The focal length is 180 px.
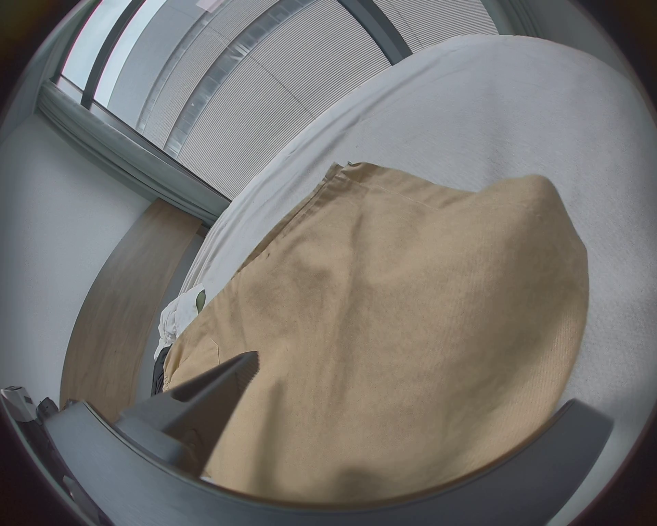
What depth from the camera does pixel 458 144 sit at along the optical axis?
9.6 centimetres

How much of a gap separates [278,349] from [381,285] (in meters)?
0.087

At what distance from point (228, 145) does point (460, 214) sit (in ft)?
4.034

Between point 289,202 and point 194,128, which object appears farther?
point 194,128

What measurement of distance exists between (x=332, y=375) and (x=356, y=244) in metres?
0.078

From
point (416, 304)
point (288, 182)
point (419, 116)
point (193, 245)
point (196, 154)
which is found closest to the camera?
point (416, 304)

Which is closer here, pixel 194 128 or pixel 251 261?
pixel 251 261

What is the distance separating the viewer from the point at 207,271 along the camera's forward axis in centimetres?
45.9

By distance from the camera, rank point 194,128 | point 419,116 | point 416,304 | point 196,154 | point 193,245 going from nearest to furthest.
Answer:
point 416,304, point 419,116, point 194,128, point 196,154, point 193,245

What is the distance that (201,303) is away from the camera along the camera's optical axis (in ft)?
1.170

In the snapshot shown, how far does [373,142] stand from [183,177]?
1237 mm

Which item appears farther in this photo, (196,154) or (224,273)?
(196,154)

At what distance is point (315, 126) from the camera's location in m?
0.518

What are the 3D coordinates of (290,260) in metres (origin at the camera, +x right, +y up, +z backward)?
(-0.033, 0.003, -0.154)

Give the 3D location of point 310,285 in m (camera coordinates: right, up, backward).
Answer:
(-0.012, -0.015, -0.124)

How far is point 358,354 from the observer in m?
0.077

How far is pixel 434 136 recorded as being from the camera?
0.117m

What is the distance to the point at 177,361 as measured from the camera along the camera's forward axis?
21.6 cm

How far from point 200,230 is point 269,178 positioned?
1.019 metres

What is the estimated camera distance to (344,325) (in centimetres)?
9.1

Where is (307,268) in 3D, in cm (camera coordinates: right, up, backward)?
(-1.6, -0.4, -13.5)

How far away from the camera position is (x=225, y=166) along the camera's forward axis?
0.948 meters

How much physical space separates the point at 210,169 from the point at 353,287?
4.299ft
